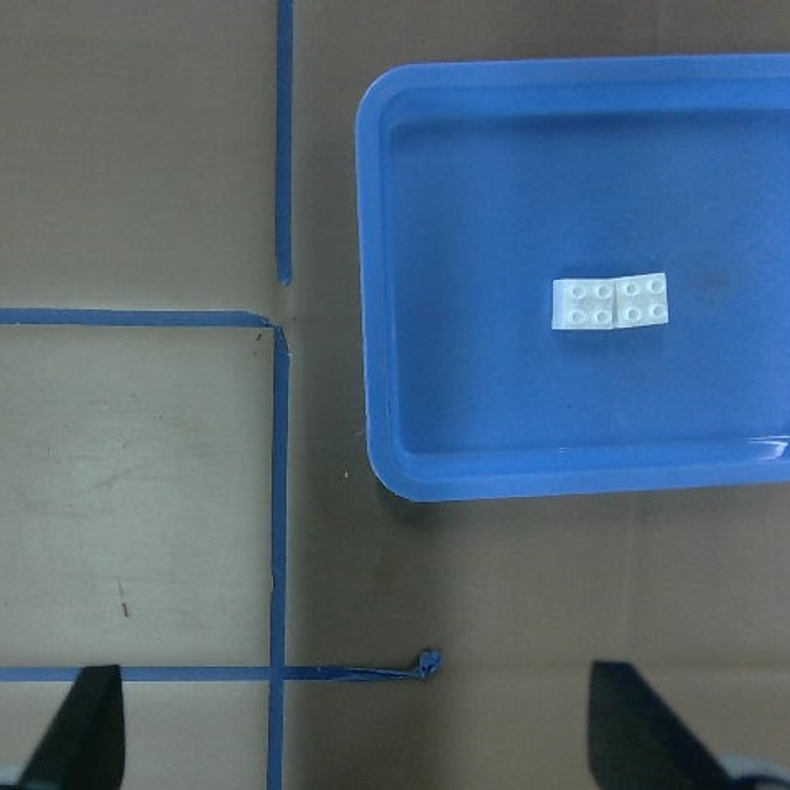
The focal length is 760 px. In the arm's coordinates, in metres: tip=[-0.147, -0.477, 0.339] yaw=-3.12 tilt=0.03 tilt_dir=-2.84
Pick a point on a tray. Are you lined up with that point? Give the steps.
Tray: at (514, 176)
Going straight down, the gripper lands at: (302, 433)
Offset right in the picture ≈ 0.139 m
Offset up in the picture ≈ 0.166 m
Picture right, in the arm's axes = (cos(yaw), sin(yaw)) = (cos(-3.12), sin(-3.12)) = (-1.000, -0.022)
Picture up, in the arm's axes = (-sin(yaw), cos(yaw)) = (0.022, -1.000)
Move = offset right · picture right + offset up · picture up = 0.139 · (-1.000, -0.022) + 0.166 · (0.022, -1.000) = (-0.135, -0.169) m
Target = tip + move = (-0.147, -0.477) + (-0.135, -0.169) = (-0.282, -0.646) m
Length of the move = √((-0.135)² + (-0.169)²) = 0.216 m
Lined up (within 0.02 m)? 0.216 ≥ 0.02, so no
